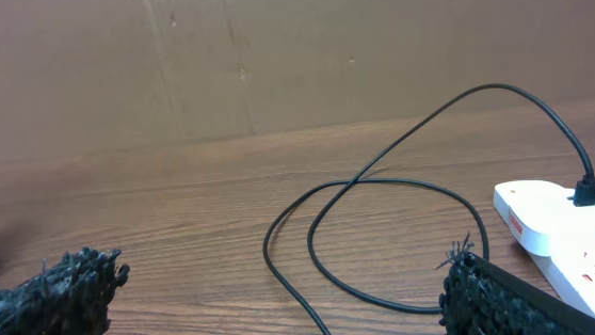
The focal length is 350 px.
Input: Under 8 in from my fingertips to the white power strip at (567, 234)? (yes/no)
Output: no
